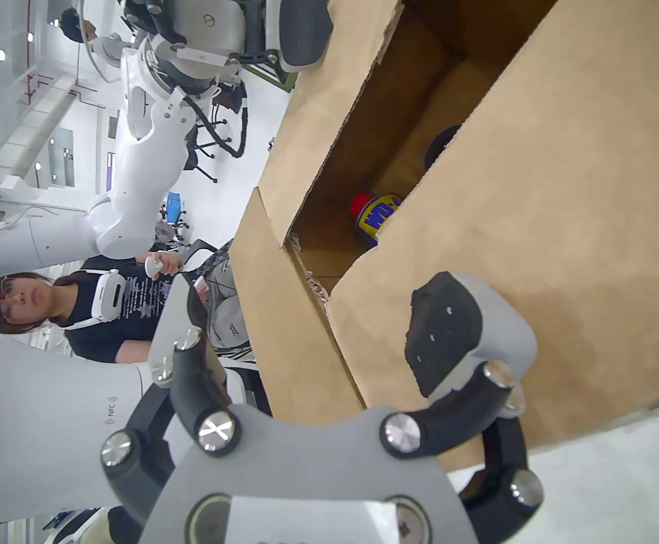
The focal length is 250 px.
**Tell me the distance between the camera and the box at (422, 68).
[A] 69.1 cm [B] 113.1 cm [C] 25.8 cm [D] 42.2 cm**
C

**What's the 3D distance the box at (422, 68) to pixel (350, 356)?
[A] 15.1 cm [B] 63.4 cm [C] 30.9 cm**
C

**What's the depth to pixel (343, 324)?
[A] 27.7 cm [B] 17.2 cm**
B

